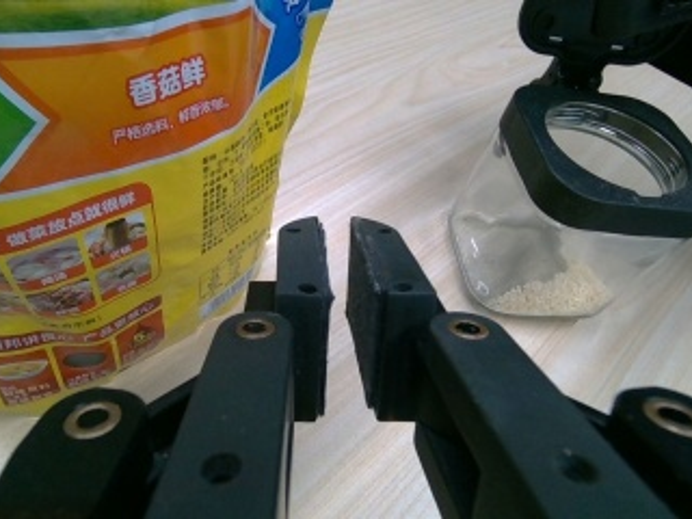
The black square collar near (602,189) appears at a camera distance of 18 cm.
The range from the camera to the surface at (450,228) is 27 cm.
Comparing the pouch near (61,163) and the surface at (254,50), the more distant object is the surface at (254,50).
